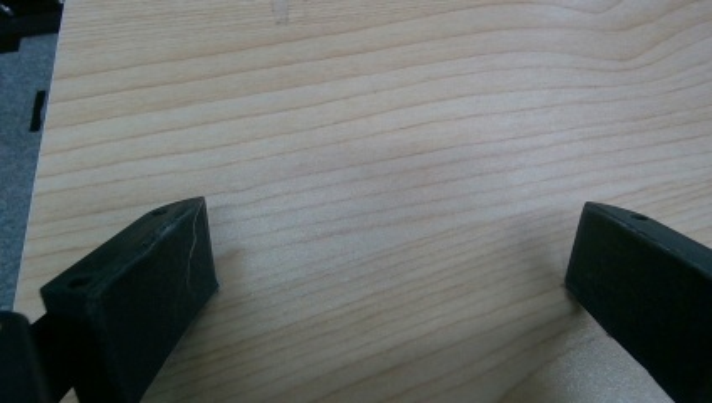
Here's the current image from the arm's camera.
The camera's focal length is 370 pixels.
| point (598,348) depth estimate | 9.2 centimetres |
| 3D distance between point (172,168) and point (598,348) | 13.0 centimetres |
| greater camera distance (point (195,104), point (304,318)) | Point (195,104) |
| d(point (204,365), point (304,318)) | 2.7 centimetres |
| depth at point (338,168) | 11.2 centimetres |
| viewer distance to point (365,274) | 9.9 centimetres |
| point (195,104) to point (338,168) dist | 5.5 centimetres |
